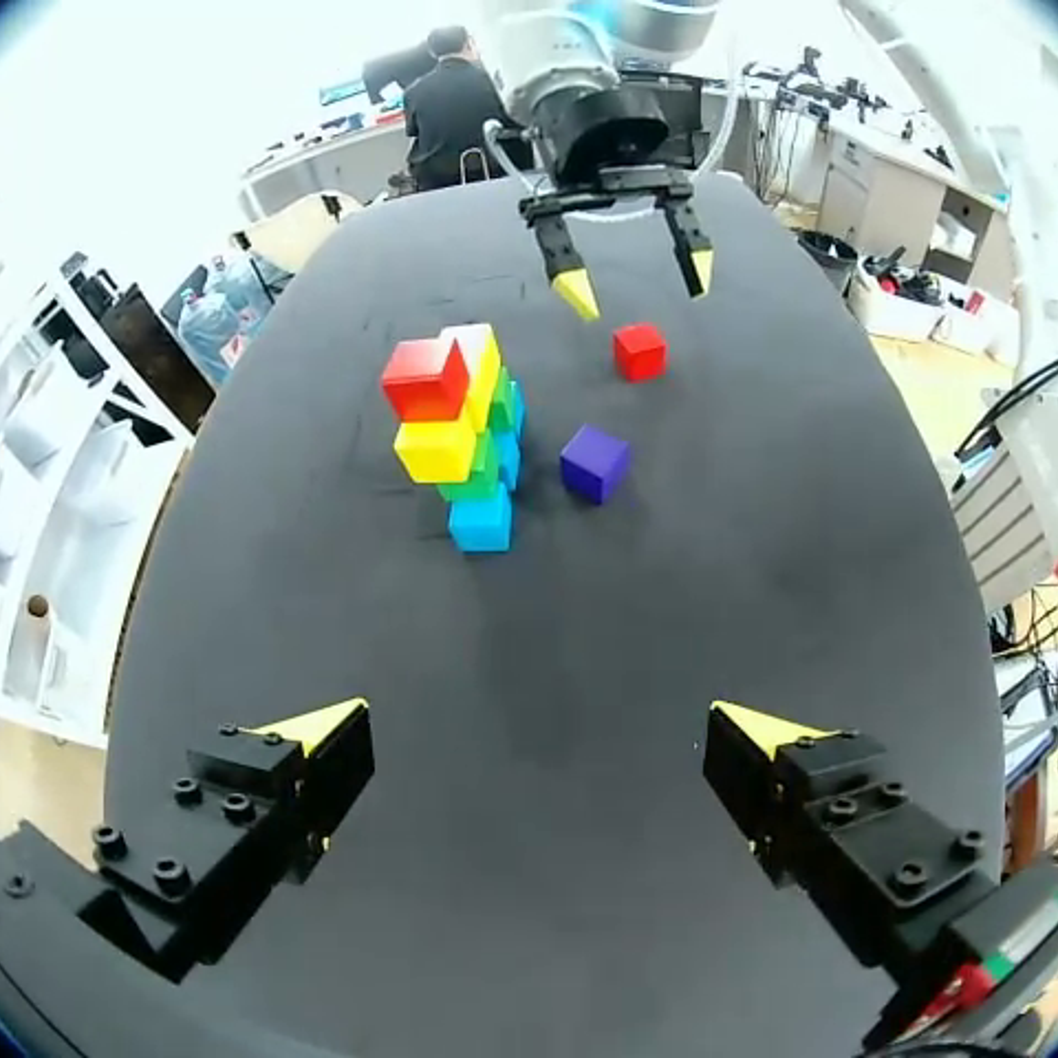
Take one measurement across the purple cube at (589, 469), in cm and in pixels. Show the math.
Actual size ≈ 4.1 cm
Edge pixels: (577, 494), (607, 435)
Apparent size = √((607 − 577)² + (494 − 435)²) = 66 px
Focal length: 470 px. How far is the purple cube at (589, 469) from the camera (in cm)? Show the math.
Distance = focal length × actual size / apparent size = 470 × 4.1 / 66 = 29.2 cm
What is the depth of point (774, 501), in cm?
27.2
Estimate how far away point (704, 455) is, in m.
0.29
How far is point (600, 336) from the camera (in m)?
0.36
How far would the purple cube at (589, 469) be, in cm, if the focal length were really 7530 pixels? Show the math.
Distance = focal length × actual size / apparent size = 7530 × 4.1 / 66 = 467.8 cm
